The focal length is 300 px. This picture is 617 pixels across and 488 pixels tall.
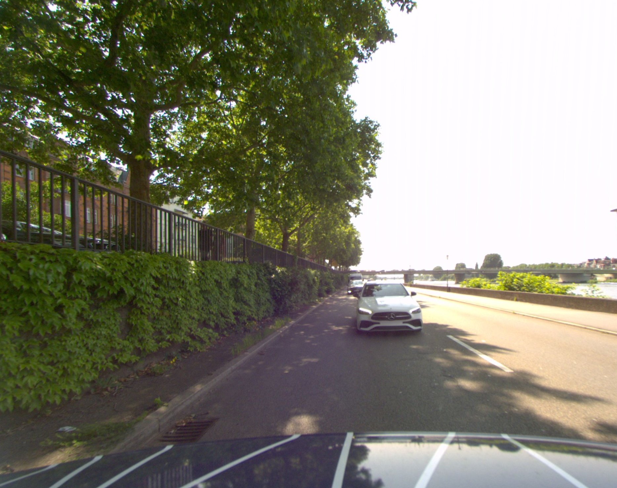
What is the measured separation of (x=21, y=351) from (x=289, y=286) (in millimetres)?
9671

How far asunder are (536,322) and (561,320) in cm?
94

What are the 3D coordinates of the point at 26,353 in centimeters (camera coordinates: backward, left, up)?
(-346, 289, -116)

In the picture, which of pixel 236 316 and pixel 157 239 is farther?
pixel 236 316

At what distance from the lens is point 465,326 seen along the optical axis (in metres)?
9.14

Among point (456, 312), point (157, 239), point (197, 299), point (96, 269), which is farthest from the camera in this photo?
point (456, 312)

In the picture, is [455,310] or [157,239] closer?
[157,239]

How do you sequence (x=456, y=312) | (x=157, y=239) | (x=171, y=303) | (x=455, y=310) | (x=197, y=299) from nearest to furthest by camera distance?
(x=171, y=303), (x=157, y=239), (x=197, y=299), (x=456, y=312), (x=455, y=310)

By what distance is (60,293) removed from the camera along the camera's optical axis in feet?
12.5

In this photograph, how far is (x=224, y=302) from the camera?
767cm

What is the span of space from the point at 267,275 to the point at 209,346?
16.0 ft

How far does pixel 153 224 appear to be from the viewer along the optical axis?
5961mm

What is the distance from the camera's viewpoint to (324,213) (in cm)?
3021

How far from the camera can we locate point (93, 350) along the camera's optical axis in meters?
4.11

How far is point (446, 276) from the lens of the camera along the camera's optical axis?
1164 inches

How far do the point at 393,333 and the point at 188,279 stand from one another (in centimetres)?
566

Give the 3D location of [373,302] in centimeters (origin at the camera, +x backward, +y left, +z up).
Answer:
(-875, -198, -177)

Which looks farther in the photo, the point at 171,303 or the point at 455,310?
the point at 455,310

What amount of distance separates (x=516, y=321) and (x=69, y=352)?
485 inches

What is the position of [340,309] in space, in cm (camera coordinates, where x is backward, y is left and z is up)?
(-1568, -180, -352)

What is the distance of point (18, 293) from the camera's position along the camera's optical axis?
334 cm

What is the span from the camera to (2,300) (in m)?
3.23

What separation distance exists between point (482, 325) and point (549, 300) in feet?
25.1
